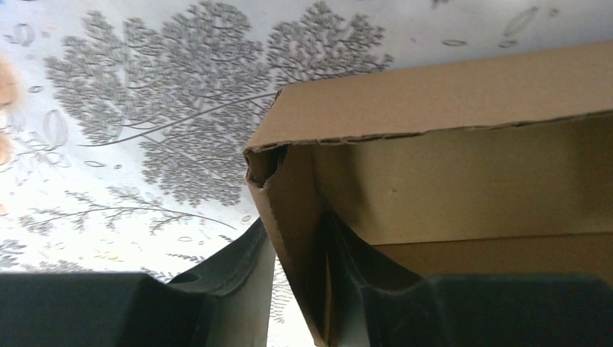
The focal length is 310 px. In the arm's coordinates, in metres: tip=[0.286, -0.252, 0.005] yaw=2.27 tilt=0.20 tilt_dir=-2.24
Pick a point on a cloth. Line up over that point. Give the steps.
Cloth: pixel (149, 77)
Spot straight below the gripper: (303, 215)
Error right in the image ≈ -0.056 m
Error up in the image ≈ 0.065 m
Image right, in the arm's axes = (cos(yaw), sin(yaw)) = (cos(2.27), sin(2.27)) = (-0.644, 0.765)
Image up, in the arm's axes = (-sin(yaw), cos(yaw)) = (-0.765, -0.644)
Move = error right × image right + error up × image up = -0.056 × (-0.644, 0.765) + 0.065 × (-0.765, -0.644) = (-0.014, -0.085) m
Target = tip + move = (0.286, -0.252) + (-0.014, -0.085) = (0.272, -0.337) m
Length of the move = √((-0.014)² + (-0.085)²) = 0.086 m
Lined up before moving (within 0.02 m)? 0.086 ≥ 0.02, so no
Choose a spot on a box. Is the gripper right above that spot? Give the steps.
Box: pixel (452, 155)
Spot straight below the gripper: (303, 215)
Error right in the image ≈ 0.058 m
Error up in the image ≈ 0.040 m
Image right, in the arm's axes = (cos(yaw), sin(yaw)) = (cos(2.27), sin(2.27)) = (-0.644, 0.765)
Image up, in the arm's axes = (-sin(yaw), cos(yaw)) = (-0.765, -0.644)
Move = error right × image right + error up × image up = 0.058 × (-0.644, 0.765) + 0.040 × (-0.765, -0.644) = (-0.068, 0.019) m
Target = tip + move = (0.286, -0.252) + (-0.068, 0.019) = (0.218, -0.233) m
Length of the move = √((-0.068)² + 0.019²) = 0.071 m
Lined up (within 0.02 m)? 0.071 ≥ 0.02, so no
